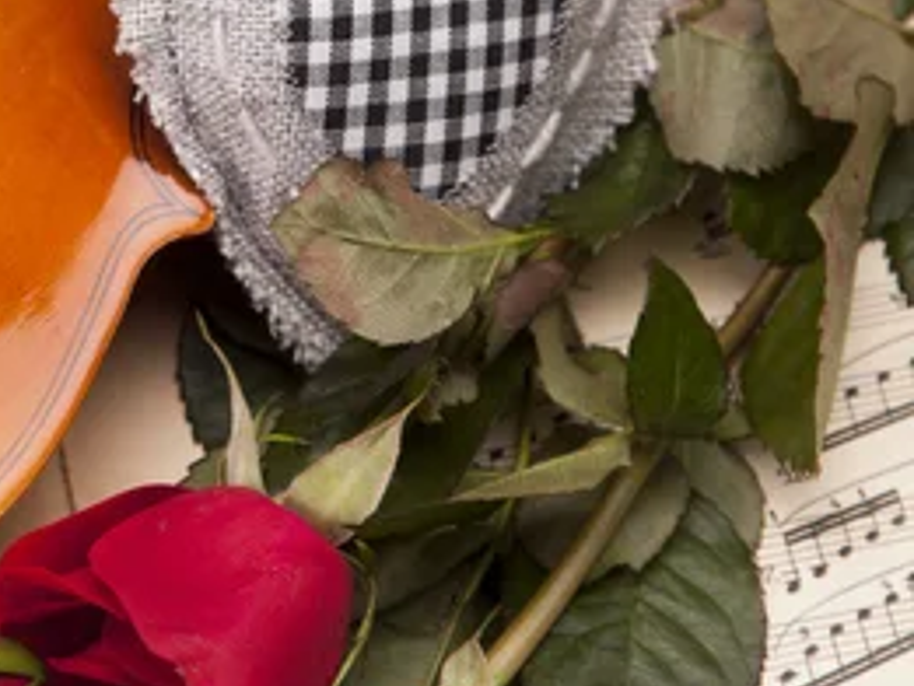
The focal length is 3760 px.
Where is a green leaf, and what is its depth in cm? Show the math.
Location: (817, 306)
Opposite edges: (779, 460), (877, 82)
Apparent size = sqrt((877 - 779)**2 + (460 - 82)**2) = 390 px
Actual size ~ 6.2 cm
Distance from the camera = focal length * actual size / apparent size = 3760 * 6.2 / 390 = 59.8 cm
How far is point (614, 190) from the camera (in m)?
0.620
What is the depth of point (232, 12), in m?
0.593
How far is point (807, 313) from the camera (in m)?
0.596
